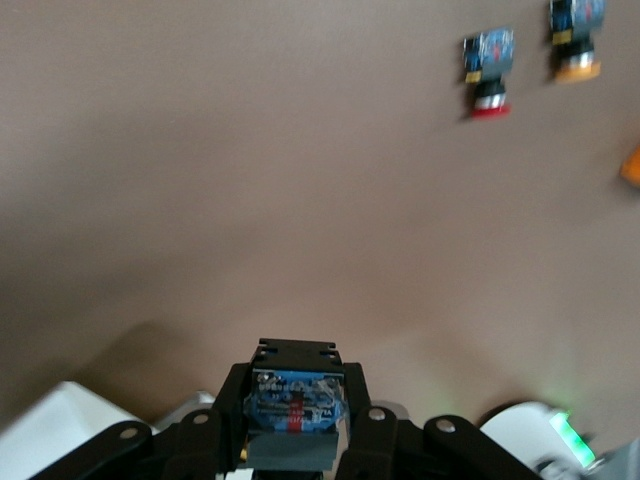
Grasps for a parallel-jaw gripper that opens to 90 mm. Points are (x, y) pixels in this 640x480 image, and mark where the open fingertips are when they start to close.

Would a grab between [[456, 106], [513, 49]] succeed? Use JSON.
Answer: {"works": true}

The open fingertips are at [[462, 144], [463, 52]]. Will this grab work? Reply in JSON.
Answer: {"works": false, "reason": "finger_hits_object"}

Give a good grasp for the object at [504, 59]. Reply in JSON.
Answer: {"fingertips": [[444, 71], [514, 84]]}

